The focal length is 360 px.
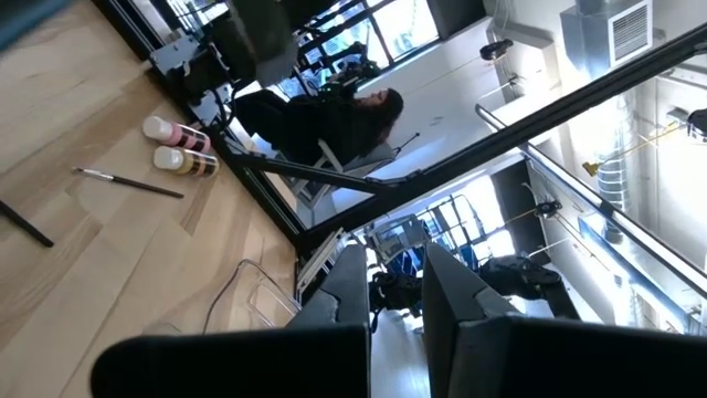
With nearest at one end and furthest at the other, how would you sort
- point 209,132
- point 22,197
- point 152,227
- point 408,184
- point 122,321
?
point 22,197 < point 122,321 < point 152,227 < point 209,132 < point 408,184

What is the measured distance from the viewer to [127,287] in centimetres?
31.9

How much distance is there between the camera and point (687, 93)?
249.5 centimetres

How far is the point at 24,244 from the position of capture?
0.256 m

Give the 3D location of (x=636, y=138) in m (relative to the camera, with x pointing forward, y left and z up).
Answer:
(3.017, -2.395, 0.543)

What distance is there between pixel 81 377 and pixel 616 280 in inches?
188.51

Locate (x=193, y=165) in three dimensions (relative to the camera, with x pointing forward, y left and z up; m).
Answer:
(0.471, 0.214, 0.049)

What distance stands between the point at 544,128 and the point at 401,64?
4.129 m

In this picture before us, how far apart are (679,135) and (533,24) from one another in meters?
1.825

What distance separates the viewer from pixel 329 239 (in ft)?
2.374

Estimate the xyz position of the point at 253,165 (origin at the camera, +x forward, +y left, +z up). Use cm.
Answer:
(63.3, 18.1, 6.6)

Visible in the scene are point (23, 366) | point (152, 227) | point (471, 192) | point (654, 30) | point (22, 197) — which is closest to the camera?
point (23, 366)

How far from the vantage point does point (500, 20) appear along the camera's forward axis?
4.268 m

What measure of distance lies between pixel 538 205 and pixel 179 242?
523.7cm

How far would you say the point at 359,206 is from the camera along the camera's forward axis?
721 mm

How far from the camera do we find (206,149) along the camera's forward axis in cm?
52.6

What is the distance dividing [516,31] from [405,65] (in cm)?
129.3

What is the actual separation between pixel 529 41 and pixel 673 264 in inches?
103.11

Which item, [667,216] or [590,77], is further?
[667,216]

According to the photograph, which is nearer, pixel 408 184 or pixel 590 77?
pixel 408 184

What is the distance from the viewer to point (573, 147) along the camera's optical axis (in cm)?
383.7

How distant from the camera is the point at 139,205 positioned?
381mm

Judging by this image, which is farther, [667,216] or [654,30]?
[667,216]
